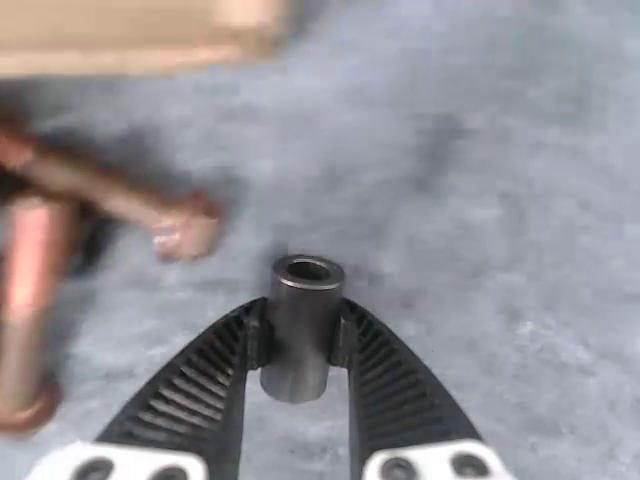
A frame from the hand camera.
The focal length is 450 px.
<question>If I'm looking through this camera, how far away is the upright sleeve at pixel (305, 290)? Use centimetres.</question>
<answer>Around 10.7 centimetres.</answer>
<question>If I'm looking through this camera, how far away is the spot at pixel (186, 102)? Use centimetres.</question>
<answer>Around 11.8 centimetres.</answer>
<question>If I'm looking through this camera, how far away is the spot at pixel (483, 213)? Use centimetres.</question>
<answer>Around 12.6 centimetres.</answer>
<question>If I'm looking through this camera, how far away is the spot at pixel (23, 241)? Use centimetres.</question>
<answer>Around 10.8 centimetres.</answer>
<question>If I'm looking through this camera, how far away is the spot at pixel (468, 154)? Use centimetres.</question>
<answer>Around 12.1 centimetres.</answer>
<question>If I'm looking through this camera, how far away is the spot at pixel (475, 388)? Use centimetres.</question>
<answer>Around 14.1 centimetres.</answer>
